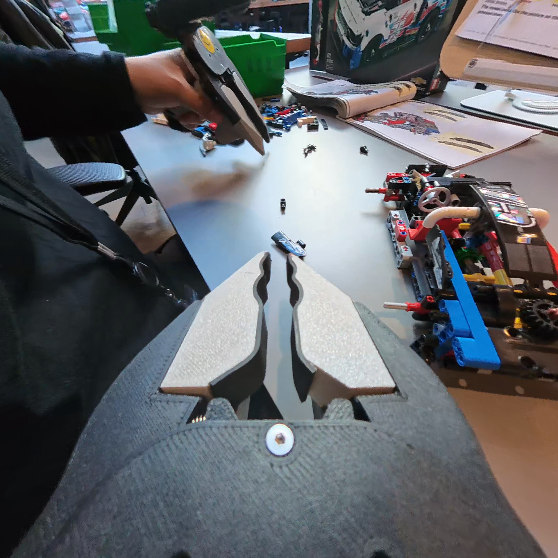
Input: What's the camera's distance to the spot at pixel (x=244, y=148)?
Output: 41.2 centimetres.
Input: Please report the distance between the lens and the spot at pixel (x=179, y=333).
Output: 8.0 centimetres.
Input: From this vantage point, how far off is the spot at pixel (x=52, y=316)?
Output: 14.5 centimetres.
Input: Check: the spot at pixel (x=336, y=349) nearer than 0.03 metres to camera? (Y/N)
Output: N.
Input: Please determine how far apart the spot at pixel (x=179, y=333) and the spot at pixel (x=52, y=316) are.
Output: 12.3 centimetres.
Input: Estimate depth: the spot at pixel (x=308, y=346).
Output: 7.6 centimetres.
